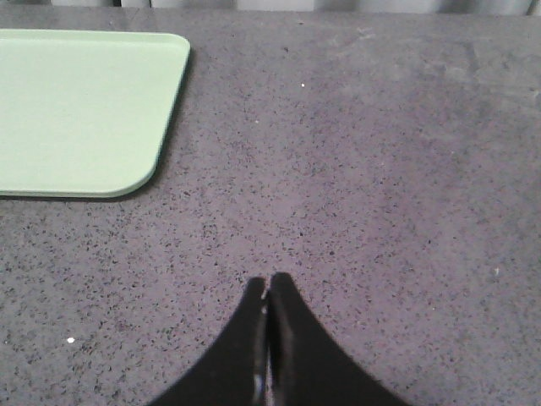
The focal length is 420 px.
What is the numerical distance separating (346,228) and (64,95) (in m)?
0.311

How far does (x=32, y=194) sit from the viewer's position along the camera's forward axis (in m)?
0.326

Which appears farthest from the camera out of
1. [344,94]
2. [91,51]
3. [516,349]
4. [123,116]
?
[91,51]

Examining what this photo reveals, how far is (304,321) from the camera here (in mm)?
87

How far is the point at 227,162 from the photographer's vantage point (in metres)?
0.364

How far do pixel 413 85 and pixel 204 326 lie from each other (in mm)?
342

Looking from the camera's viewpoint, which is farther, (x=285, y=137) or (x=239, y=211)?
(x=285, y=137)

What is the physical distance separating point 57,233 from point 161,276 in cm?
8.9

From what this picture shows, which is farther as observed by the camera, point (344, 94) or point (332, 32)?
point (332, 32)

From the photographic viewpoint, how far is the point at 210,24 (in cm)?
54.8

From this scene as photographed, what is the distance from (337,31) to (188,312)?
420 millimetres

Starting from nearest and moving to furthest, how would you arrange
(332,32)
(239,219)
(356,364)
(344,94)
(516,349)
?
1. (356,364)
2. (516,349)
3. (239,219)
4. (344,94)
5. (332,32)

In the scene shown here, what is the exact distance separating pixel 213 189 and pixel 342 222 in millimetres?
107

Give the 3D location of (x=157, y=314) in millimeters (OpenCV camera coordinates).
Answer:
(-70, 77, 265)

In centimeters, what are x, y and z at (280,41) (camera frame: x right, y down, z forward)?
(1.5, -18.8, 52.0)

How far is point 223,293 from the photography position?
0.905 feet

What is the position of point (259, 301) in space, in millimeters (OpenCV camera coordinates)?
(-2, 25, 96)

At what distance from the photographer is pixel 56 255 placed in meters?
0.294

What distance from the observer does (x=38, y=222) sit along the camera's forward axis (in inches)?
12.38

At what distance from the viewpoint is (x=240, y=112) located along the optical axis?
0.416 meters

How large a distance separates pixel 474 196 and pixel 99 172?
1.014ft

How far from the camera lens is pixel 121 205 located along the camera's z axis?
0.328 meters

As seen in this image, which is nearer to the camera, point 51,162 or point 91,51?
point 51,162
